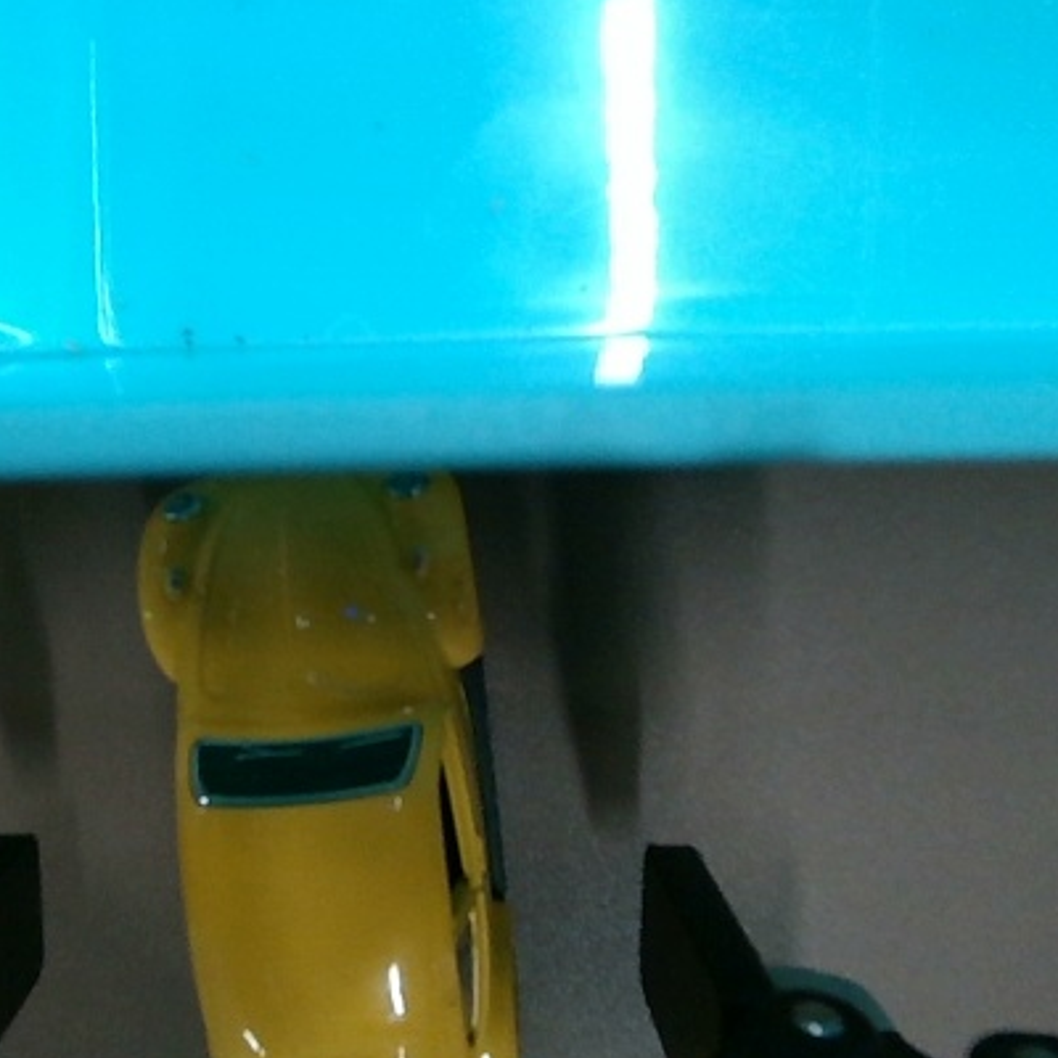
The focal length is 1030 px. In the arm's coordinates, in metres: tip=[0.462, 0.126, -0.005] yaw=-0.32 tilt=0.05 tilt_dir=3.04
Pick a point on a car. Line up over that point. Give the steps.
Car: at (337, 845)
Where the gripper would land: (343, 901)
Error right in the image ≈ 0.004 m
Error up in the image ≈ 0.023 m
Image right, in the arm's axes = (cos(yaw), sin(yaw)) = (cos(-0.32), sin(-0.32)) = (0.949, -0.315)
Image up, in the arm's axes = (-sin(yaw), cos(yaw)) = (0.315, 0.949)
Move = error right × image right + error up × image up = 0.004 × (0.949, -0.315) + 0.023 × (0.315, 0.949) = (0.011, 0.021) m
Target = tip + move = (0.462, 0.126) + (0.011, 0.021) = (0.473, 0.147) m
Distance to move = √(0.011² + 0.021²) = 0.024 m
Lined up before moving (within 0.02 m)? 0.024 ≥ 0.02, so no
